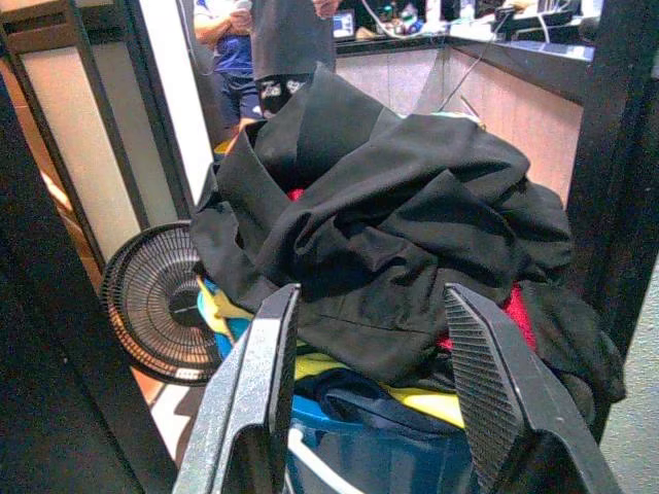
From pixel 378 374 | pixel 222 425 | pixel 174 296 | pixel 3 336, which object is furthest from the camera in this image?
pixel 174 296

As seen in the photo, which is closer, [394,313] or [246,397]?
[246,397]

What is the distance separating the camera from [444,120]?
31.8 cm

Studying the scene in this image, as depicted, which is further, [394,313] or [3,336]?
[3,336]

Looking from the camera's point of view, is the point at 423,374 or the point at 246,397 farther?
the point at 423,374

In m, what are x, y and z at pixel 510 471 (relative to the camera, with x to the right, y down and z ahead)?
(0.033, 0.042, 0.076)

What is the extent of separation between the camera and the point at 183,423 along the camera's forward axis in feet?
3.474

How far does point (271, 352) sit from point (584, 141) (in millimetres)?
442

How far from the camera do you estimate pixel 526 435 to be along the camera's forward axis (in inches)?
2.75

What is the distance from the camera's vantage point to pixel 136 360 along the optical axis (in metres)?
0.812

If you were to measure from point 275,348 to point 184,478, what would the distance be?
0.026 m

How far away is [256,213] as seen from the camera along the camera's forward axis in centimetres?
32.3

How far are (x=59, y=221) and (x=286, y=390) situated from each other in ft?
2.109

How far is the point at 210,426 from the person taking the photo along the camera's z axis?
0.222ft

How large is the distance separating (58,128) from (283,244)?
3.925ft

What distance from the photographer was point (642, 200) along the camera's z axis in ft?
1.106

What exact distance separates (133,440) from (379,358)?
70.1 centimetres

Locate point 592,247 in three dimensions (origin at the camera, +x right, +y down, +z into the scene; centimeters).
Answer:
(26.2, 0.6, 41.4)

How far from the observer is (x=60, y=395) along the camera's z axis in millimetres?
612

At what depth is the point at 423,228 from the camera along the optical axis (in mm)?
280

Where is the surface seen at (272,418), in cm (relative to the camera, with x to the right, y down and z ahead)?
(-1.0, 3.0, 7.0)

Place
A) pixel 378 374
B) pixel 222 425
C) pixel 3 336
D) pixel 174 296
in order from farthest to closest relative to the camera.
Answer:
1. pixel 174 296
2. pixel 3 336
3. pixel 378 374
4. pixel 222 425

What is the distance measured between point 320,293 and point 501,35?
1.112m
